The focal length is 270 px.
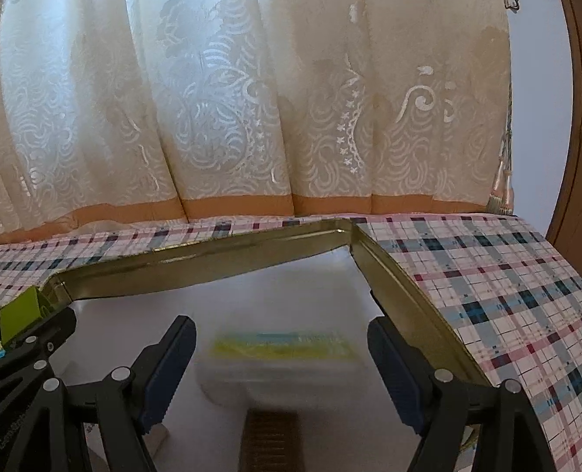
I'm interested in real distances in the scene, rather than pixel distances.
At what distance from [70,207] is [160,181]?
0.661 feet

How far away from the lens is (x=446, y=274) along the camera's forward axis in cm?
23.8

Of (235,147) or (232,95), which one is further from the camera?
(235,147)

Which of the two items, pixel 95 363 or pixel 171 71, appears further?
pixel 171 71

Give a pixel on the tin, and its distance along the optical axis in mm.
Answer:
(208, 253), 218 mm

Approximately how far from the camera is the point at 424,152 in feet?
0.96

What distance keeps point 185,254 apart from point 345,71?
0.806ft

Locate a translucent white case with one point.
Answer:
(282, 366)

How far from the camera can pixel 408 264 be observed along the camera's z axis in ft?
0.84

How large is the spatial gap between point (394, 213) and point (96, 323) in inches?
14.31

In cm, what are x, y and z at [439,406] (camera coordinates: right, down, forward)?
(4.3, 4.7, 5.6)

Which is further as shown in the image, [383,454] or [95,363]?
[95,363]

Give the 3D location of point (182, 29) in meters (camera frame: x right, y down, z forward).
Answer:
(-0.114, -0.226, 0.208)

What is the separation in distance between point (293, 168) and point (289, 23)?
0.580ft

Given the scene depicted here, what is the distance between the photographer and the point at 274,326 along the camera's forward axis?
190 millimetres

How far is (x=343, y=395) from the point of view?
14.1 centimetres

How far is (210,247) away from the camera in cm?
21.7

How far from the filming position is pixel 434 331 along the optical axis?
13.4cm

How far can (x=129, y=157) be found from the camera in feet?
0.95
